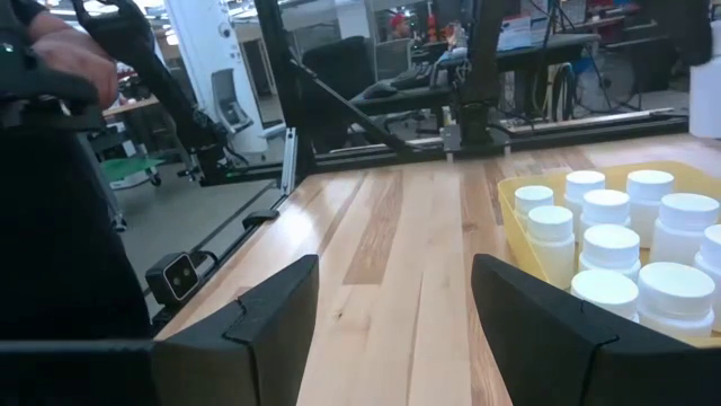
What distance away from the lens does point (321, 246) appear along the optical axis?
19.63 inches

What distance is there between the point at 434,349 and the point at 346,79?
161.8 centimetres

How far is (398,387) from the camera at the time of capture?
273 mm

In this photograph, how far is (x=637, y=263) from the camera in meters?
0.264

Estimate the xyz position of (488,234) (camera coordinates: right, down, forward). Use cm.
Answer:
(15.3, 3.5, 44.6)

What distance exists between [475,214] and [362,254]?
0.544 feet

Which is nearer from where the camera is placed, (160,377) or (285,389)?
(160,377)

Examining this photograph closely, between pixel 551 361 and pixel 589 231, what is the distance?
25.6cm

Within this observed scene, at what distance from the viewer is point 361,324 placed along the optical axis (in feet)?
1.126

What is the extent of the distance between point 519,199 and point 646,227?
12.4cm

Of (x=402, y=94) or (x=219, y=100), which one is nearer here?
(x=402, y=94)

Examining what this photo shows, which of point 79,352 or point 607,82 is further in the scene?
point 607,82

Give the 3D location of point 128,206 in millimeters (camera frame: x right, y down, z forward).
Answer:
(-2148, 15, 3346)

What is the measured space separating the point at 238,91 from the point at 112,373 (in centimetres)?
427.4

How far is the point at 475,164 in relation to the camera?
67.8 cm

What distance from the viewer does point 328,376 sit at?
11.62 inches

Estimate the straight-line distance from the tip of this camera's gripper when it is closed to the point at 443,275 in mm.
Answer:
295

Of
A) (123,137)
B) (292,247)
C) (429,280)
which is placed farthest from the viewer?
(123,137)

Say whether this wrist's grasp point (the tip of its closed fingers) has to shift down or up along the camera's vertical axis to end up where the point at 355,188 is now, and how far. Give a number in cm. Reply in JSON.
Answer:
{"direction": "up", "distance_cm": 4.9}

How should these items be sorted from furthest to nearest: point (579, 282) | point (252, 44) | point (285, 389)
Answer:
point (252, 44) > point (579, 282) > point (285, 389)

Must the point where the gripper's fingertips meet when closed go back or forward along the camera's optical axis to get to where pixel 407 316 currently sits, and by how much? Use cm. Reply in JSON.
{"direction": "forward", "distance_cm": 23.2}

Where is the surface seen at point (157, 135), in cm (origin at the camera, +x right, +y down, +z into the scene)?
(-200.6, -67.7, 355.8)

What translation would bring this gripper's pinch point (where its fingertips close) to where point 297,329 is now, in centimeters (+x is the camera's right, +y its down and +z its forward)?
(-2.5, 1.0, -2.7)

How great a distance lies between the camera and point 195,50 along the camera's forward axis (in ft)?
11.776

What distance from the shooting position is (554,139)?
0.686m

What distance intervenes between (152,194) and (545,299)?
161.63 inches

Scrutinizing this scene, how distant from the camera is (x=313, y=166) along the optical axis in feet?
2.661
